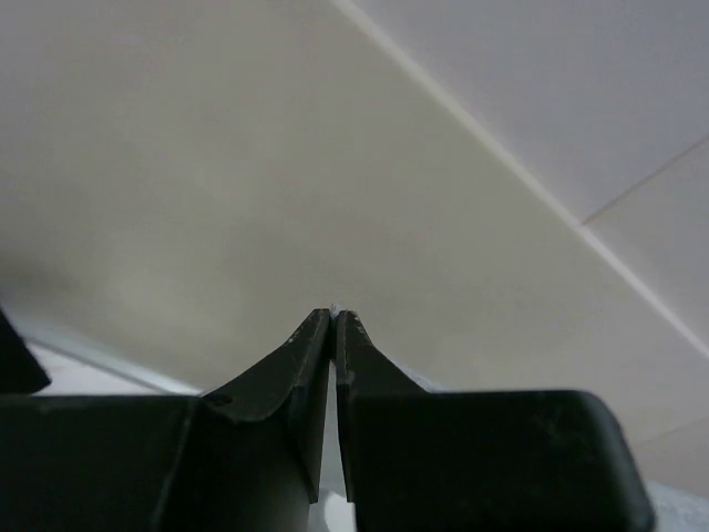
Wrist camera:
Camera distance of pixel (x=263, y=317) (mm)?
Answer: Roughly 571 mm from the viewpoint.
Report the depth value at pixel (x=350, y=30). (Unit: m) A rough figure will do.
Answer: I'd say 0.35 m.
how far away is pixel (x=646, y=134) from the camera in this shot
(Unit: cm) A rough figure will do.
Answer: Estimated at 41 cm.
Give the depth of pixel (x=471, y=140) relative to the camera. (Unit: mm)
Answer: Depth: 412 mm.
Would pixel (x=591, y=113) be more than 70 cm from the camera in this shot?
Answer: No.
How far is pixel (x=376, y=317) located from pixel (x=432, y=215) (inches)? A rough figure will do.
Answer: Best guess: 7 in.
